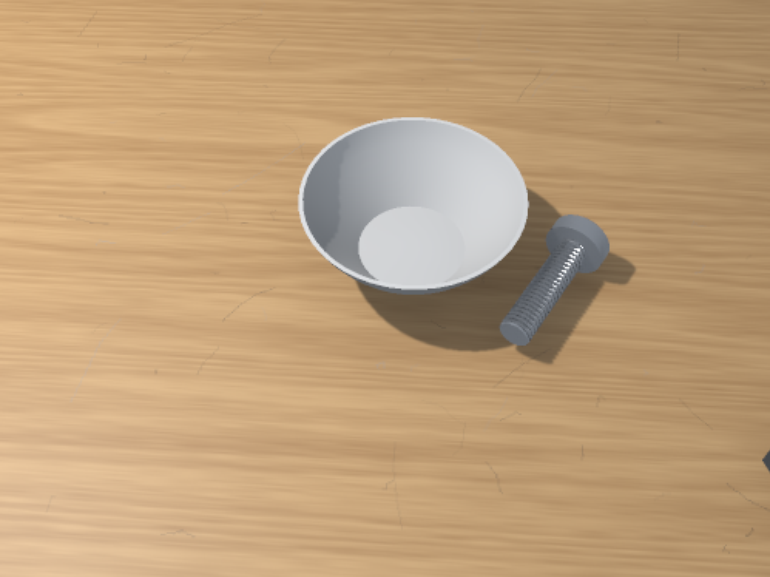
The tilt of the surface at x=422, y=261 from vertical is 90°.
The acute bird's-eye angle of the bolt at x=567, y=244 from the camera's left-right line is 55°.
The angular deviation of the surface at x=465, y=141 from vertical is 26°.
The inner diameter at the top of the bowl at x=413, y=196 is 3.2in.
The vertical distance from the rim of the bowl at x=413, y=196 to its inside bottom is 1.2in.
